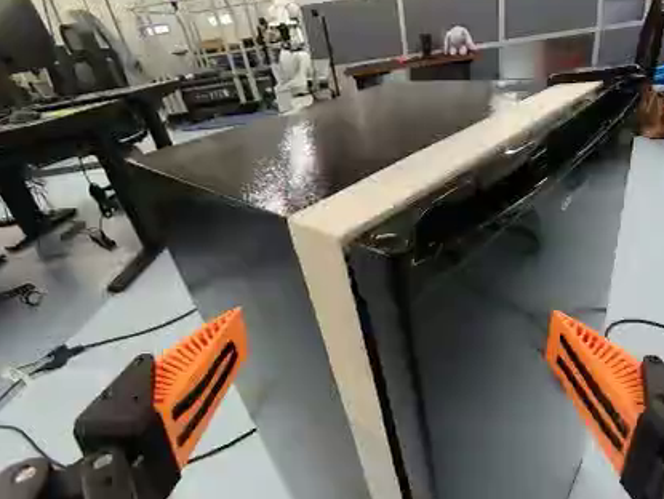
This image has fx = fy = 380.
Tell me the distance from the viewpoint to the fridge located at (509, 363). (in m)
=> 0.310 m or so.
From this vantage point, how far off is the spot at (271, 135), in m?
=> Depth: 0.443 m.
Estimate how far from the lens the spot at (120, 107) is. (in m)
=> It's about 1.719 m away.
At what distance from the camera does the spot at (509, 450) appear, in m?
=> About 0.369 m from the camera.
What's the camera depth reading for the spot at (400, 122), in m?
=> It's roughly 0.388 m from the lens.
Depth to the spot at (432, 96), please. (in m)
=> Somewhere near 0.483 m.
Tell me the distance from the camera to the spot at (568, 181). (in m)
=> The camera is 0.298 m from the spot at (568, 181).
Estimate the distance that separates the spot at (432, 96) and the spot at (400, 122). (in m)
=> That's roughly 0.133 m.
